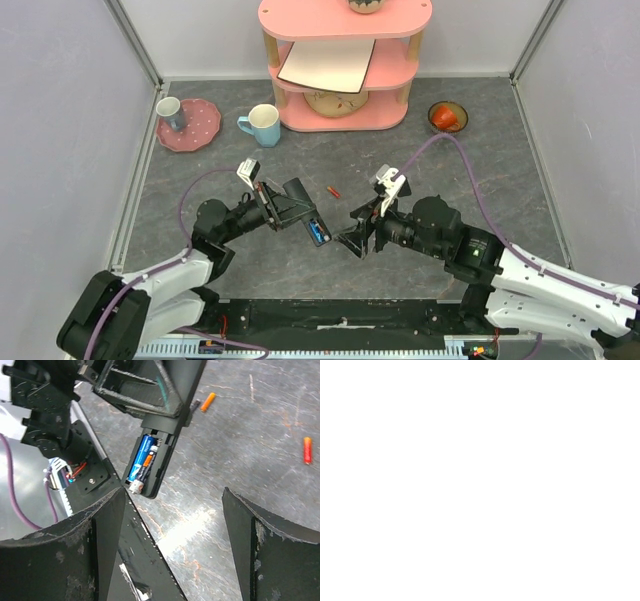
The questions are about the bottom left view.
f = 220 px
How far must the jaws travel forward to reach the level of the orange battery seen at (208, 401)? In cm, please. Answer in JSON. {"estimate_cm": 29.2}
How far is it from the fingertips to the red battery seen at (306, 450)? In cm, please. Answer in JSON. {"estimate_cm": 28.0}
How far does the remote seen at (176, 381) sit from the gripper fingertips? In cm, please. Answer in JSON. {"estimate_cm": 9.7}
Give the lateral move that would center the gripper on the orange battery seen at (208, 401). In cm, please. Answer in JSON. Positive means right. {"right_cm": 7.0}
